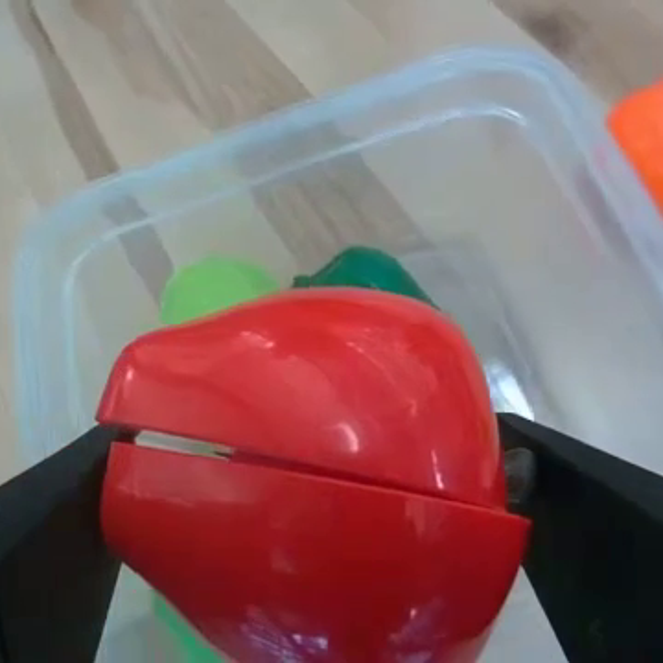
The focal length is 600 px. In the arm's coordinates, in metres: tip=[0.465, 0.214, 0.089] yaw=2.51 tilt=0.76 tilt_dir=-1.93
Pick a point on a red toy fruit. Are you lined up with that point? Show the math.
Red toy fruit: at (299, 459)
Spot straight below the gripper: (314, 437)
Offset right in the image ≈ 0.003 m
Offset up in the image ≈ -0.009 m
Image right, in the arm's axes = (cos(yaw), sin(yaw)) = (cos(2.51), sin(2.51)) = (-0.807, 0.590)
Image up, in the arm's axes = (-sin(yaw), cos(yaw)) = (-0.590, -0.807)
Move = offset right · image right + offset up · image up = 0.003 · (-0.807, 0.590) + (-0.009) · (-0.590, -0.807) = (0.003, 0.009) m
New position = tip + move = (0.465, 0.214) + (0.003, 0.009) = (0.468, 0.223) m
Length of the move = √(0.003² + 0.009²) = 0.009 m
Lined up (within 0.02 m)? 0.009 < 0.02, so yes
